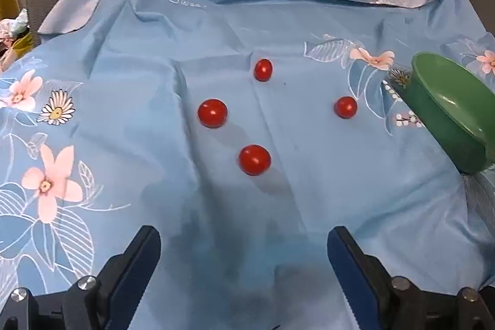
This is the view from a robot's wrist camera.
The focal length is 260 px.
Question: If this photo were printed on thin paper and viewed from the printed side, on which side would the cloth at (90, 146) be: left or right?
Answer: left

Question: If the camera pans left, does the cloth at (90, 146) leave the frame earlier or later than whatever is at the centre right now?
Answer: later

